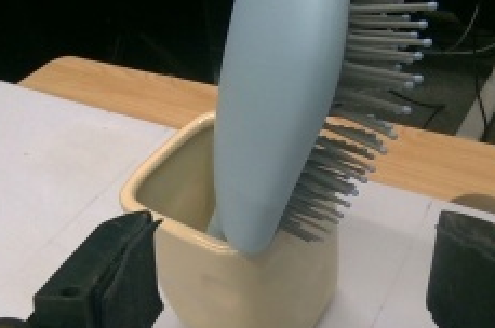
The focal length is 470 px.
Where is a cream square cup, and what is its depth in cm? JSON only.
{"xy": [249, 301], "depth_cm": 20.2}
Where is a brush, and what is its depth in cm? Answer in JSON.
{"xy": [325, 44], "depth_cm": 10.8}
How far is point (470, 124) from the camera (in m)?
1.394
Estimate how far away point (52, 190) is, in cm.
39.6
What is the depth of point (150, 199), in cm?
22.8
